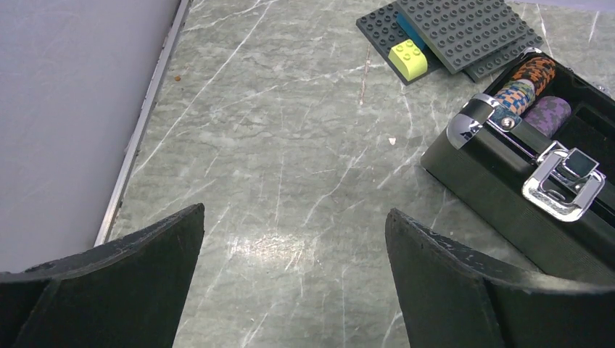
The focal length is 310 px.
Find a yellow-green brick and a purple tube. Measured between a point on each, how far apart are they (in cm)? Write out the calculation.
Yellow-green brick: pixel (406, 57), depth ≈ 41.6 cm
Purple tube: pixel (550, 112), depth ≈ 37.2 cm
Gap in the image plane ≈ 17.9 cm
Depth gap = 41.6 - 37.2 = 4.4 cm
Total distance = √(gap in the image plane² + depth gap²) = √(17.9² + 4.4²) = 18.4 cm
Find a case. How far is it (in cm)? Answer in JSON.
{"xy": [530, 179], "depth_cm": 14.9}
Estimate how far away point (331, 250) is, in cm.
36.8
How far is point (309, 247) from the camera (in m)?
0.37
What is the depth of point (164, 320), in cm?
10.8
